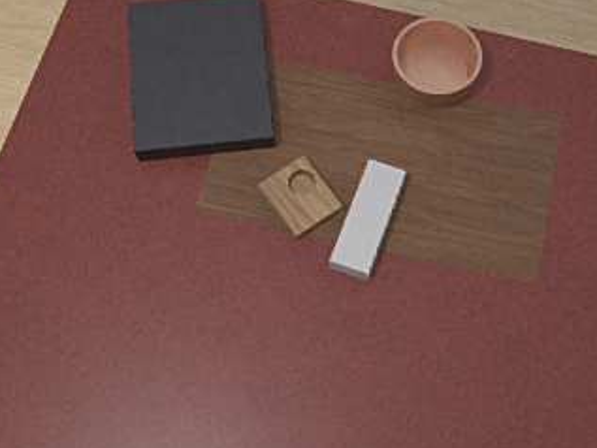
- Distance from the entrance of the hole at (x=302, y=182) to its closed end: 1.3 centimeters
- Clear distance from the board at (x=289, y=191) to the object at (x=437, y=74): 14.5 centimeters
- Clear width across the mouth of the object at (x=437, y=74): 9.7 centimeters
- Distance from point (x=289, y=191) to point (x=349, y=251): 10.5 centimeters
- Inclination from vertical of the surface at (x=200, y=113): 90 deg
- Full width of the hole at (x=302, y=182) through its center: 3.3 centimeters
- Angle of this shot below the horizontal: 68 deg
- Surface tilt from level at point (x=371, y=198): 0 deg
